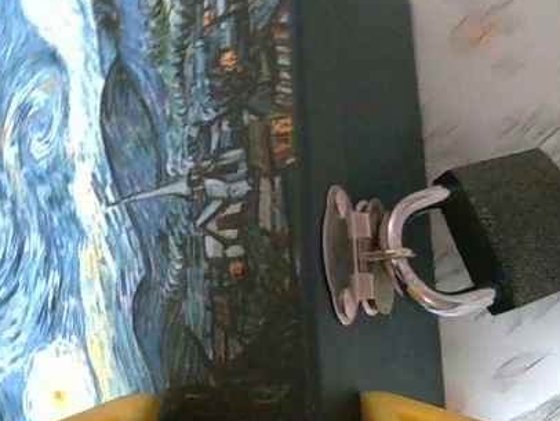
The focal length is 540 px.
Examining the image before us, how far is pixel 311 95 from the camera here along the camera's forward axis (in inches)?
3.40

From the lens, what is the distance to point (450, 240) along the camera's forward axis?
0.467 feet

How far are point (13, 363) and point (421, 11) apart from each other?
0.140 m

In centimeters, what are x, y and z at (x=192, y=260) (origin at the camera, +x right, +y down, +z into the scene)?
(-1.5, 0.8, 9.2)

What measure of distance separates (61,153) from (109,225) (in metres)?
0.023

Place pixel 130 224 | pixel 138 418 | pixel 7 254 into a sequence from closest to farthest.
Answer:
pixel 138 418, pixel 130 224, pixel 7 254

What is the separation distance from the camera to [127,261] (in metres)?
0.100

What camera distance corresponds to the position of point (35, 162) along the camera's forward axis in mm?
119

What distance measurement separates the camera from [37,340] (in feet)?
0.370

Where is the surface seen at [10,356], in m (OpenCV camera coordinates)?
(-0.061, 0.033, 0.117)

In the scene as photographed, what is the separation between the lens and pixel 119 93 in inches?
4.19

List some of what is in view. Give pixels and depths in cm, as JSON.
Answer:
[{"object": "dark box", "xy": [126, 159], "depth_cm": 10.4}, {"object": "black padlock", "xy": [524, 229], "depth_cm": 11.3}, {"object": "metal hasp", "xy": [352, 257], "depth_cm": 9.2}]

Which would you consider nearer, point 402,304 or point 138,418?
point 138,418

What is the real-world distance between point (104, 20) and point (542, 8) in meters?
0.107

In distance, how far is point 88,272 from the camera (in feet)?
0.348

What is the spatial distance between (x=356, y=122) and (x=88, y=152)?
55mm

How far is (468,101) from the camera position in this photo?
0.477 feet

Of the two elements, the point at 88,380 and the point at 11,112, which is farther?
the point at 11,112
